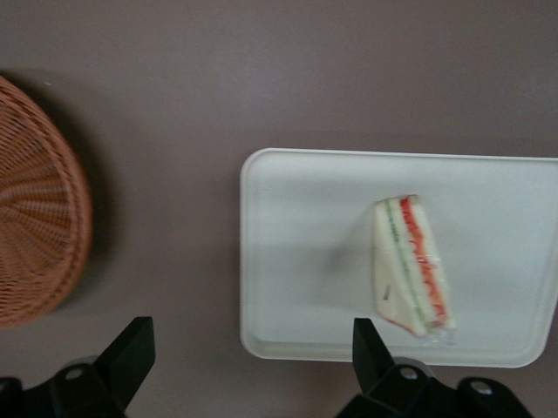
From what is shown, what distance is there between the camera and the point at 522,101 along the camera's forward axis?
1.146ft

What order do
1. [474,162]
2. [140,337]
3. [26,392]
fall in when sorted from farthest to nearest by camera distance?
[474,162], [140,337], [26,392]

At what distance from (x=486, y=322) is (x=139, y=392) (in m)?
0.466

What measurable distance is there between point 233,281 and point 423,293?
21.5 centimetres

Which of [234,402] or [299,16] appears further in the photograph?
[234,402]

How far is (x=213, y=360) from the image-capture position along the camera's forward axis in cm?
44.5

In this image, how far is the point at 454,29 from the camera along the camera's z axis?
334 millimetres

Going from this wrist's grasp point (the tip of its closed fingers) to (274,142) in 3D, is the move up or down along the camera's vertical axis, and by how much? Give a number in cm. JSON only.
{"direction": "up", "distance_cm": 13.0}

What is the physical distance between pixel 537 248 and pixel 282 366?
1.118 ft

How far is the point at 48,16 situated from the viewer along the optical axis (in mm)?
342

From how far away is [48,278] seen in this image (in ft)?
1.277

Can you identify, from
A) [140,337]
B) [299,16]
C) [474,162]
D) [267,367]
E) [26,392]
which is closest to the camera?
[26,392]

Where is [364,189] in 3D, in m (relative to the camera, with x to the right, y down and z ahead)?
(0.093, -0.027, 0.379)

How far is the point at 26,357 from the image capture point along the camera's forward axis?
45.2 centimetres

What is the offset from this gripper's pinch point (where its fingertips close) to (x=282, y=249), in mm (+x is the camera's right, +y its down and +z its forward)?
(13, -10, 237)

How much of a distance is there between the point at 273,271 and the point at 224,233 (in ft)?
0.242

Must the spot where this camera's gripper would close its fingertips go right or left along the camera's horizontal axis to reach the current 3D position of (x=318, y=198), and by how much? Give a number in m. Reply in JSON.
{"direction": "right", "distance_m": 0.054}

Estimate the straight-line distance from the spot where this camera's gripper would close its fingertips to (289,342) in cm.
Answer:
29.3

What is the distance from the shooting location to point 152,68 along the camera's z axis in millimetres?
352

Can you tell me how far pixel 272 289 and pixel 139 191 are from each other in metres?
0.195

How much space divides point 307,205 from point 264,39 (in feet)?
0.587

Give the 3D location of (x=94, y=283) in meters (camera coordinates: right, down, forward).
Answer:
(-0.233, 0.087, 0.419)

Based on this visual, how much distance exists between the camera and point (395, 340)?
0.427 metres

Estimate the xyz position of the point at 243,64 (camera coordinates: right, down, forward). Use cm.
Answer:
(-3.9, -15.5, 34.9)

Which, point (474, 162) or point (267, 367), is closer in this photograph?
point (474, 162)

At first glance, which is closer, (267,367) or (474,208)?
(474,208)

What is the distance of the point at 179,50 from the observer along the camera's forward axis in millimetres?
347
